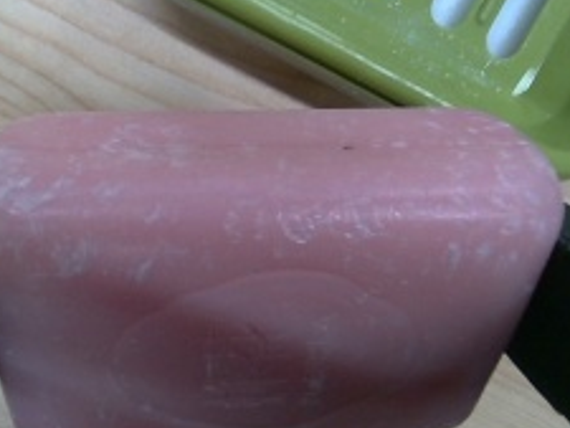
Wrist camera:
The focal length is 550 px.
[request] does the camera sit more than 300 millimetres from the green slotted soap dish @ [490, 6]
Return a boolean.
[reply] false
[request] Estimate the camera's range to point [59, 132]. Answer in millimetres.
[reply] About 60 millimetres from the camera.
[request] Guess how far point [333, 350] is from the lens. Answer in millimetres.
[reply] It's roughly 72 millimetres from the lens.
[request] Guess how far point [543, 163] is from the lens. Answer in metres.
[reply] It's roughly 0.073 metres from the lens.
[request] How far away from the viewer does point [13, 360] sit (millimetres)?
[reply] 69 millimetres from the camera.
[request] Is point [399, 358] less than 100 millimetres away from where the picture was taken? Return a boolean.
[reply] true
